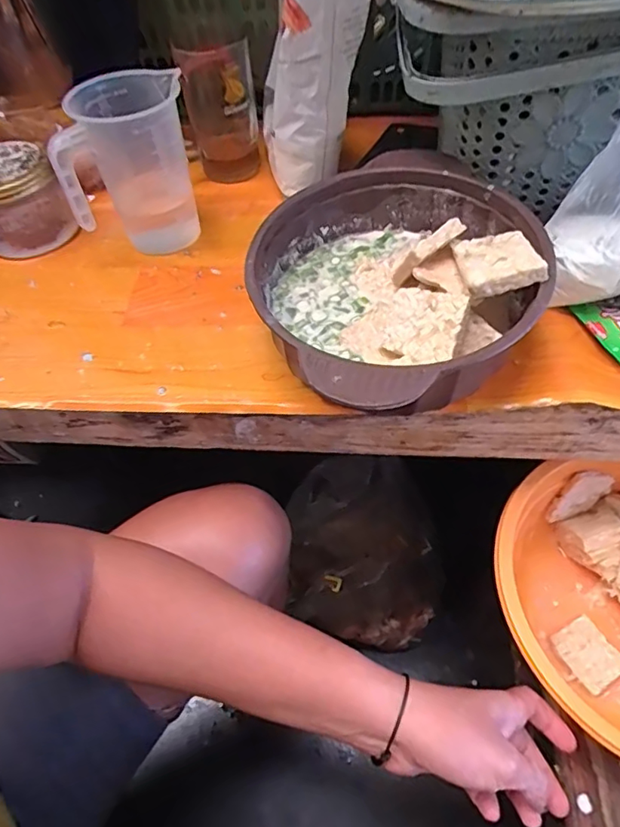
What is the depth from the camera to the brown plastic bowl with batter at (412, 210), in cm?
38.9
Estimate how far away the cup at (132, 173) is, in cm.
48.1
